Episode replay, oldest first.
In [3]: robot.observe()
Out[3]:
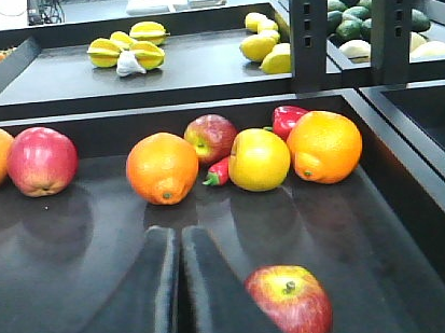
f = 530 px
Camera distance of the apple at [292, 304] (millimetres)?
419
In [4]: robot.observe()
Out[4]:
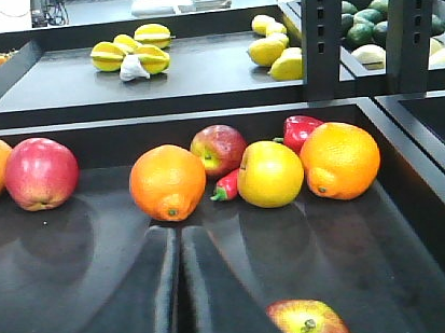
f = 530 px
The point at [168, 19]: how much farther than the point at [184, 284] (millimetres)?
1397
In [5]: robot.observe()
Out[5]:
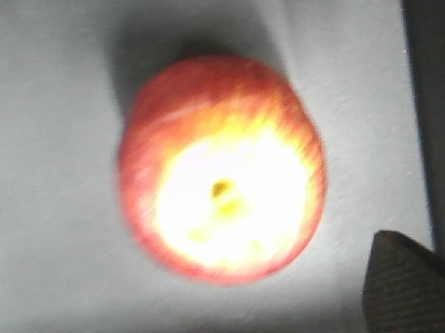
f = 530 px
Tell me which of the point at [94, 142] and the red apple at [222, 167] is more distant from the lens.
point at [94, 142]
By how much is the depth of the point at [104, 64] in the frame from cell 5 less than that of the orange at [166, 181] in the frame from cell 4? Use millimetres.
418
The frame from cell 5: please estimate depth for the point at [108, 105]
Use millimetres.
226
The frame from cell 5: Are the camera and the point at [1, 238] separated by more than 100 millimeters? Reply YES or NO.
YES
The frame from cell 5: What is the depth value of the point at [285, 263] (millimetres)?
183
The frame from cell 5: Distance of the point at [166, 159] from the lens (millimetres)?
166
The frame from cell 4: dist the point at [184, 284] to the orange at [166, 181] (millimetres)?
541
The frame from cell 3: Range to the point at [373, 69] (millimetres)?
892
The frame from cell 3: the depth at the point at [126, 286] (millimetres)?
90
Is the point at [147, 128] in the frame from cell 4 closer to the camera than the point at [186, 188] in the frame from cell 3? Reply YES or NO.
NO
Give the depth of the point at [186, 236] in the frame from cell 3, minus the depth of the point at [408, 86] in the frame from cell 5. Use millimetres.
-108
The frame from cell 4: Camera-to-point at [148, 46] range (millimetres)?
1236
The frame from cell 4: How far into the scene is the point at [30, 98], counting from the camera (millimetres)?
1167
